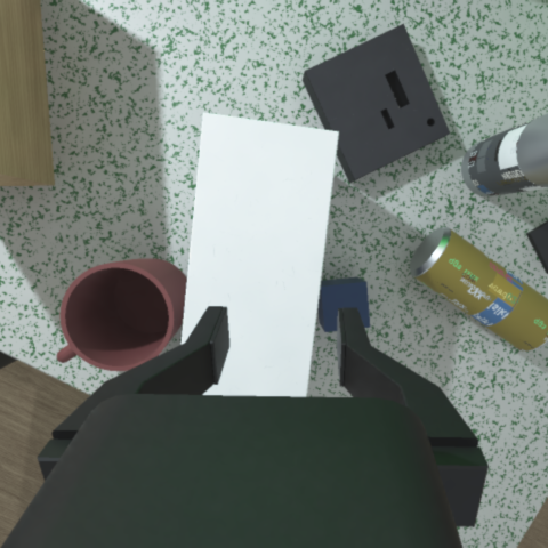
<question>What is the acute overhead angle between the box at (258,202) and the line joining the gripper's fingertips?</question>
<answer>84 deg</answer>
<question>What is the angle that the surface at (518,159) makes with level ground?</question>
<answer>90 deg</answer>
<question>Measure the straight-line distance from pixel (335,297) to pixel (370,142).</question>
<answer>13.8 centimeters</answer>
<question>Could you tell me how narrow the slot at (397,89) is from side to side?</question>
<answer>1.0 centimeters</answer>
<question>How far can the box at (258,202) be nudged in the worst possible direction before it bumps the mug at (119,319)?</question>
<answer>1.1 centimeters</answer>
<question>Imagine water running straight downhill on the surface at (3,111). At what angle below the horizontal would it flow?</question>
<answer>90 deg</answer>
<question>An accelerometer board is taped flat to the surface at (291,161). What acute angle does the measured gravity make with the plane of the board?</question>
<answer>90 deg</answer>
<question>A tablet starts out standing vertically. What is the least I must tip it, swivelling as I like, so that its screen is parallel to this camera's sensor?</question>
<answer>84 deg</answer>
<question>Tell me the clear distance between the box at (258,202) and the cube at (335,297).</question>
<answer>1.3 centimeters</answer>
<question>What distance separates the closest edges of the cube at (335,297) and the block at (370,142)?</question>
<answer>8.8 centimeters</answer>
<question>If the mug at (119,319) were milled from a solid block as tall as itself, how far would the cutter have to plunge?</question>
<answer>9.1 centimeters</answer>
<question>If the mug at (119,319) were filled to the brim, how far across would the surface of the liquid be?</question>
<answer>6.9 centimeters</answer>
